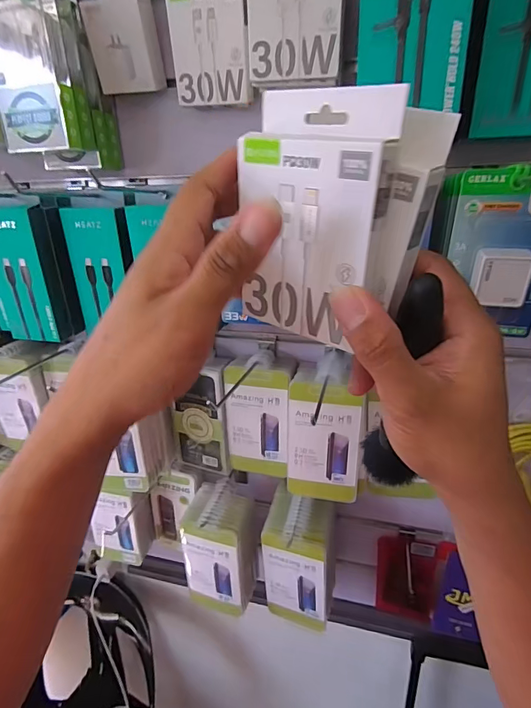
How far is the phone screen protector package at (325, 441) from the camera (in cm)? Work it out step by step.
Edges: (313, 364), (306, 497)
Actual span ~ 16.6 cm
Apparent span = sqrt((313 - 306)**2 + (497 - 364)**2) = 133 px
Focal length ~ 410 px
Distance from the camera = focal length * actual span / apparent span = 410 * 16.6 / 133 = 51.2 cm
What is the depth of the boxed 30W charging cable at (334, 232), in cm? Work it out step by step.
Edges: (340, 86), (296, 334)
Actual span ~ 13.2 cm
Apparent span = sqrt((340 - 296)**2 + (334 - 86)**2) = 252 px
Distance from the camera = focal length * actual span / apparent span = 410 * 13.2 / 252 = 21.5 cm
